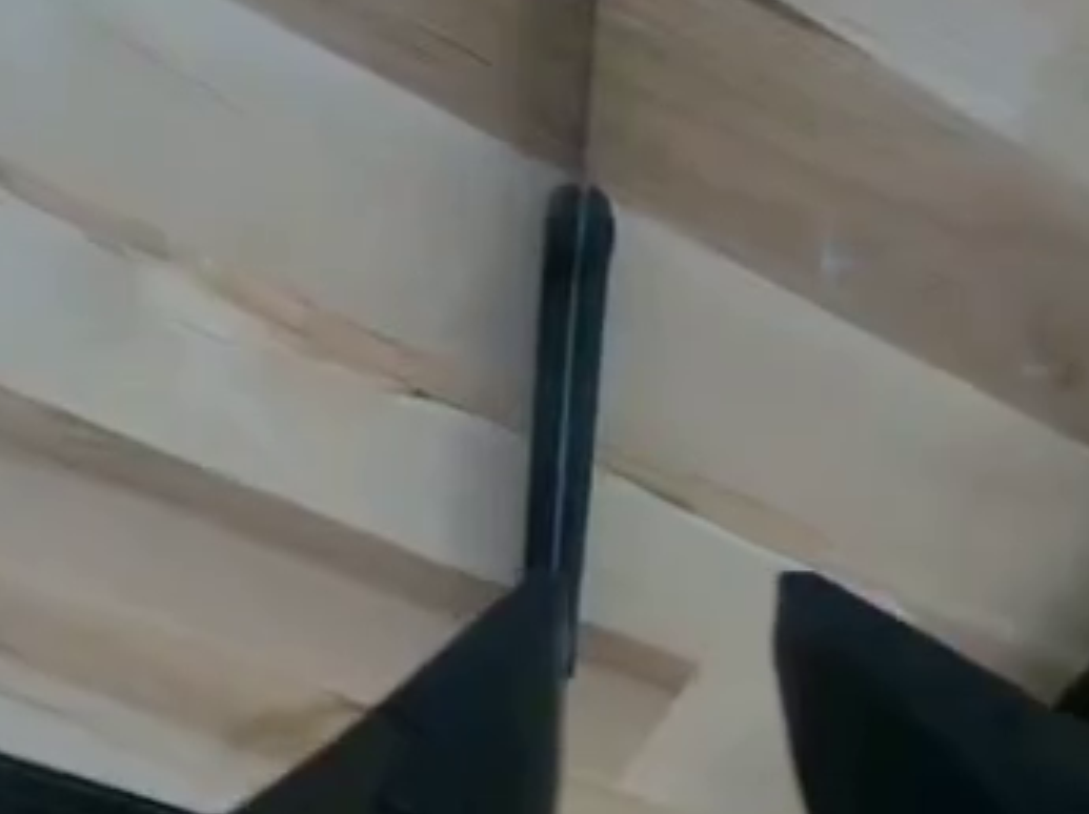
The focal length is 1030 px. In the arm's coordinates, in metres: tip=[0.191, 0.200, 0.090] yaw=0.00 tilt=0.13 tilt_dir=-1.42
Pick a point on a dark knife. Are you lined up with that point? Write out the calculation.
Dark knife: pixel (569, 402)
Where the gripper would land: (635, 278)
Offset right in the image ≈ -0.013 m
Offset up in the image ≈ -0.025 m
Image right, in the arm's axes = (cos(yaw), sin(yaw)) = (cos(0.00), sin(0.00)) = (1.000, 0.000)
Image up, in the arm's axes = (-sin(yaw), cos(yaw)) = (0.000, 1.000)
Move = offset right × image right + offset up × image up = -0.013 × (1.000, 0.000) + (-0.025) × (0.000, 1.000) = (-0.013, -0.025) m
Goal = tip + move = (0.191, 0.200) + (-0.013, -0.025) = (0.178, 0.175) m
Length of the move = √((-0.013)² + (-0.025)²) = 0.028 m
Lined up (within 0.02 m)? 0.028 ≥ 0.02, so no
